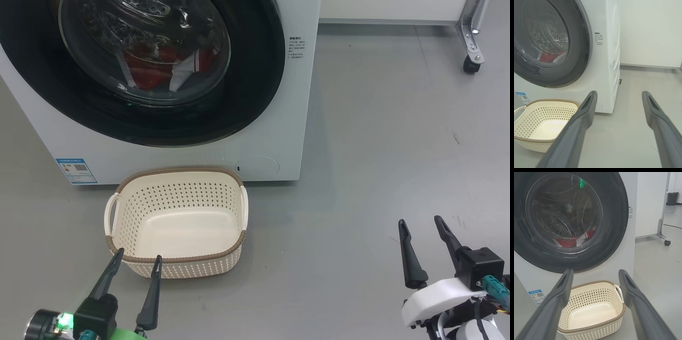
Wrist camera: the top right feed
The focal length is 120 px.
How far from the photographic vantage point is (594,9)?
0.406 metres

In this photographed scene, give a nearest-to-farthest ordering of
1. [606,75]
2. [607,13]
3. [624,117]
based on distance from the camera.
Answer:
[607,13] → [606,75] → [624,117]

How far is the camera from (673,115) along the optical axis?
0.636m

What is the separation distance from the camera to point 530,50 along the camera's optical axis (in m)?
0.620

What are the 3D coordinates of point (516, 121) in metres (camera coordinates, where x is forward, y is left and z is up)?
(0.555, 0.358, -0.168)

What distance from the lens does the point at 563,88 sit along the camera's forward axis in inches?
24.94

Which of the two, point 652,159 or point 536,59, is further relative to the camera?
point 536,59

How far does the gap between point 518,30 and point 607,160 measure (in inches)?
26.93

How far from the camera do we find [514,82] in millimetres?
705

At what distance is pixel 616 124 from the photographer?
0.634m

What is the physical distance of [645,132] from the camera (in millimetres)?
569

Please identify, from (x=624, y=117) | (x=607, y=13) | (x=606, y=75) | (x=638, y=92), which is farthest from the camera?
(x=638, y=92)

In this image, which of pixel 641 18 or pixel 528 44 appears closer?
pixel 528 44

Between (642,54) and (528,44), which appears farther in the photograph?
(642,54)

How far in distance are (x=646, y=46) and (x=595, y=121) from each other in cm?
74.6

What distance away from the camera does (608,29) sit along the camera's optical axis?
43.8 cm

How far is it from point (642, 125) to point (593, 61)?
0.431 metres

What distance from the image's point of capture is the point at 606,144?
54.3cm

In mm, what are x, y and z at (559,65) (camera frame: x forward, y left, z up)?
(545, 163, 80)

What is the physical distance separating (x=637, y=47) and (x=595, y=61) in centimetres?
63.6

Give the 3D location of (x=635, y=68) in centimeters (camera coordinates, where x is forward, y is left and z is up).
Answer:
(121.4, -40.0, 17.3)

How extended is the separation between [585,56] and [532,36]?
0.994 feet

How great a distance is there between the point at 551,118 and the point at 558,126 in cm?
6.4
